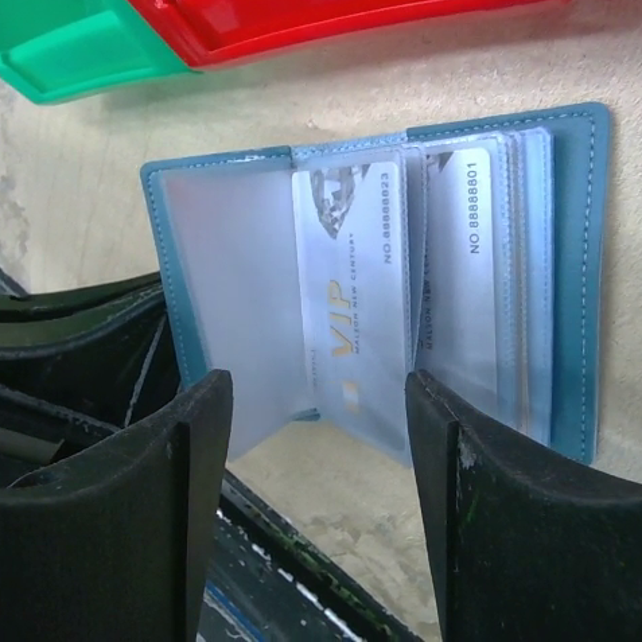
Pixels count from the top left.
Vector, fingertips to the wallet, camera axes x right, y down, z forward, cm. (0.5, -3.4, 1.6)
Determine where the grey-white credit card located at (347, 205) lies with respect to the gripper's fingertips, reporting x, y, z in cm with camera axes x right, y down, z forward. (0.9, -5.1, 0.5)
